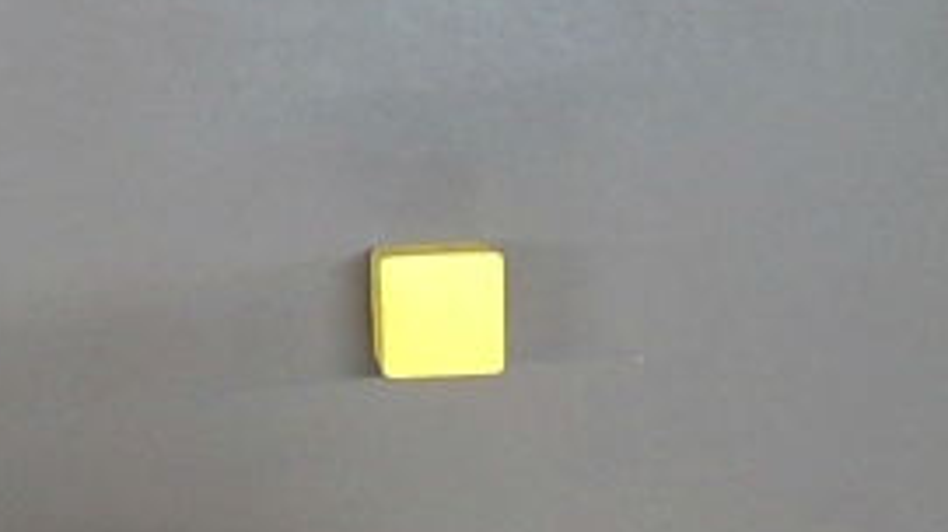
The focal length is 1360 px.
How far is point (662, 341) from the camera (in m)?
0.594
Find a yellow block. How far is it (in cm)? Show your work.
Position in the image: (442, 309)
Edges: (369, 311), (505, 311)
Apparent size = 505 - 369 = 136 px
Physical size ≈ 5.5 cm
Depth = focal length * physical size / apparent size = 1360 * 5.5 / 136 = 55.0 cm
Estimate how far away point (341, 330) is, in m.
0.593
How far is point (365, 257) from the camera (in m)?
0.585
